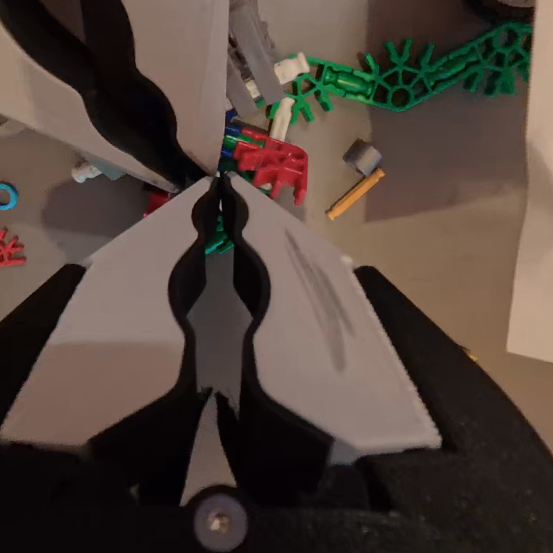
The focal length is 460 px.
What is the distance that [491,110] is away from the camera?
174mm

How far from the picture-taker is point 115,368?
7.3 centimetres

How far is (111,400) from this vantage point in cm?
6.9

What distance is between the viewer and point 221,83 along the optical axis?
0.105 metres

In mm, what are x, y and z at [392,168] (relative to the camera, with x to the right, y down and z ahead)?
(42, -41, 175)

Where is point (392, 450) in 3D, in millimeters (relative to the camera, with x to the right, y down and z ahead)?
(15, 23, 69)

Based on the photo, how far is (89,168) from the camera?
0.155m

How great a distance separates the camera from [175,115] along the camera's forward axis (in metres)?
0.106

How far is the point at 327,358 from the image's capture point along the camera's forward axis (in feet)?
0.260

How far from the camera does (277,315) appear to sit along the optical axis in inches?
3.39

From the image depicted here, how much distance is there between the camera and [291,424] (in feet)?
0.236

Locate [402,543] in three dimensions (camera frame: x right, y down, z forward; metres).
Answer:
(0.013, 0.028, 0.055)
